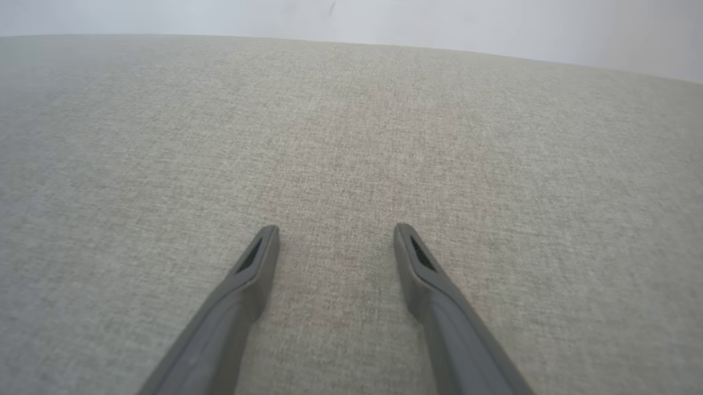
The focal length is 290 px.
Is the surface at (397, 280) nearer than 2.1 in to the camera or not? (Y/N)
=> N
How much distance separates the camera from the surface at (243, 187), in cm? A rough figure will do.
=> Somewhere near 12 cm.
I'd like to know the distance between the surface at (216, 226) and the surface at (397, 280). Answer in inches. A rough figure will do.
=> I get 3 in.
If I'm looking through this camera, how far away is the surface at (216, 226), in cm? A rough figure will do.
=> Looks like 11 cm.
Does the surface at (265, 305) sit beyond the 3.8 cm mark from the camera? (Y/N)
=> Y
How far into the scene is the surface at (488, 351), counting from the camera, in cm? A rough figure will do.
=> Close to 6 cm.
